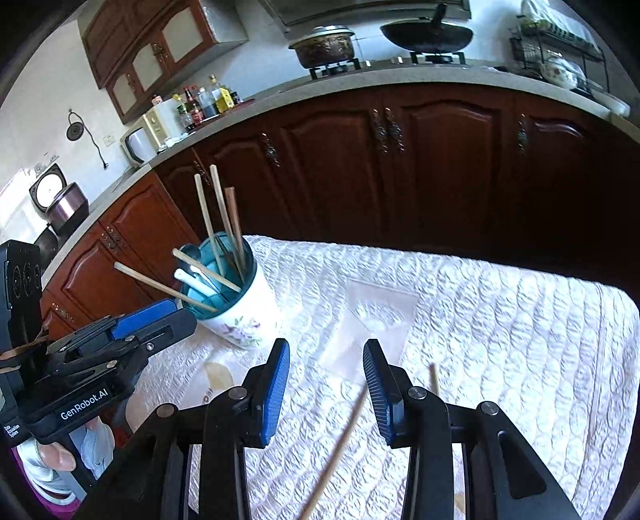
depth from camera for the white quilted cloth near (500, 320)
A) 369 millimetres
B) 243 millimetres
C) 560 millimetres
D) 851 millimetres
B) 243 millimetres
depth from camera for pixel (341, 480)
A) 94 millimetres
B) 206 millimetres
B) 206 millimetres
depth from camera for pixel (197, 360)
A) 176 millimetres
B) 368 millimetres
B) 368 millimetres
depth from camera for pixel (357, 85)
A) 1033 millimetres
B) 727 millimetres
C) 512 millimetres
C) 512 millimetres
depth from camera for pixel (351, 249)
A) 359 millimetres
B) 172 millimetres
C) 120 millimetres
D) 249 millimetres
A) 359 millimetres
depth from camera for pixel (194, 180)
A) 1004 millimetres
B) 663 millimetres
A) 1004 millimetres
